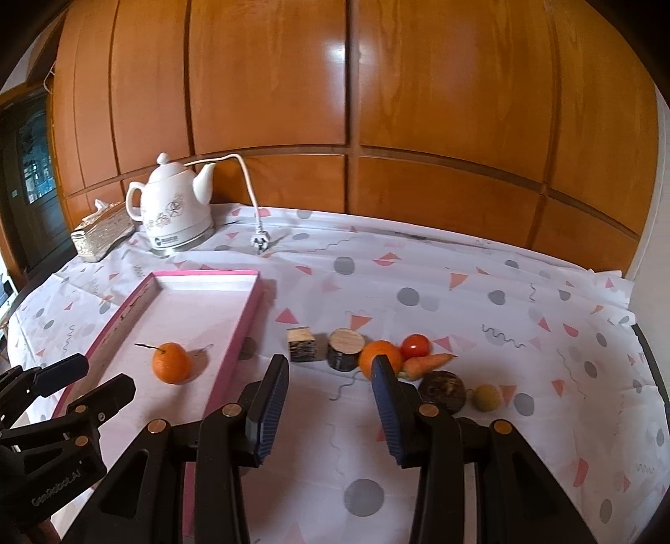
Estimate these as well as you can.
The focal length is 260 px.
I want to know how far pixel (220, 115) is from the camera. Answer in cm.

41.4 centimeters

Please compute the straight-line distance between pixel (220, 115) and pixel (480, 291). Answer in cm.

58.6 centimeters

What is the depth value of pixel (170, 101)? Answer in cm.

40.2 centimeters

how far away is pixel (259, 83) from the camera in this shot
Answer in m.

0.357 meters

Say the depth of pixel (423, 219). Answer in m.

0.448 meters

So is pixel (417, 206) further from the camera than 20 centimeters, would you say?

yes

